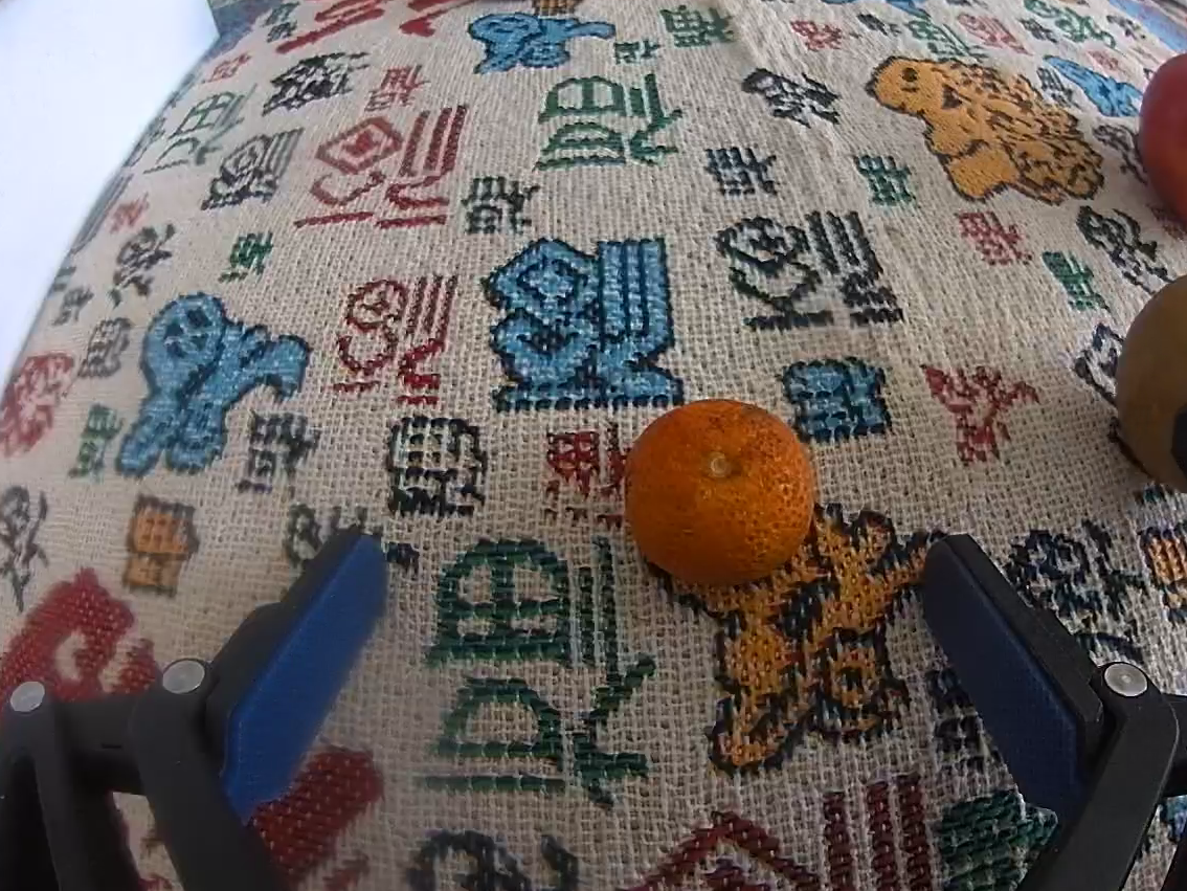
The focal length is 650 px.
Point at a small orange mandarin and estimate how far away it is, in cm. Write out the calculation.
Position in the image: (721, 492)
Endpoints: (625, 494), (818, 494)
Span in the image = 818 - 625 = 193 px
Real span ≈ 3.1 cm
Depth = focal length × real span / span in the image = 650 × 3.1 / 193 = 10.4 cm
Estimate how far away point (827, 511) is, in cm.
11.8
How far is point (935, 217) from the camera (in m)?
0.170
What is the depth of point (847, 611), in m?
0.106
